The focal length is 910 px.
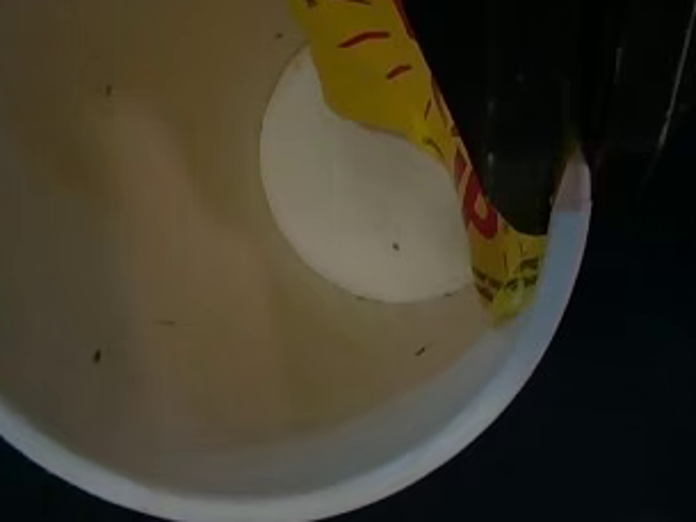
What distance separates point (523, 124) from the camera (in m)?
0.076

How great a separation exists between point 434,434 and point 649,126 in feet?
0.168

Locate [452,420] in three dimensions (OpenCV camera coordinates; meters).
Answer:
(0.013, 0.020, 0.110)

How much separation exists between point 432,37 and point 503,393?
49 mm

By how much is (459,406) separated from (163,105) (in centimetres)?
8.4

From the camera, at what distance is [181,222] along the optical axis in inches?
6.66

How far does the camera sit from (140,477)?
0.394 ft

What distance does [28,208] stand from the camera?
0.458 ft

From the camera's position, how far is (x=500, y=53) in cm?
6.8

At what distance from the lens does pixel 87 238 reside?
149mm

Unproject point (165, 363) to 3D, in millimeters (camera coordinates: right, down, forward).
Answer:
(-28, 17, 149)

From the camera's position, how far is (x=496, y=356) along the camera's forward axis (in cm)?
11.4

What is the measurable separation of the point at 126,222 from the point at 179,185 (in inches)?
0.65

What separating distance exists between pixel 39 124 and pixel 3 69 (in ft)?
0.036

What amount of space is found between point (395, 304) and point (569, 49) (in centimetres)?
12.6

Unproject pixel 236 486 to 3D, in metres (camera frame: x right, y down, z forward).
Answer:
(-0.015, 0.030, 0.121)

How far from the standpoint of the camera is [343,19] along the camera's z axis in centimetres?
15.0

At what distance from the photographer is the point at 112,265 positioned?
152mm
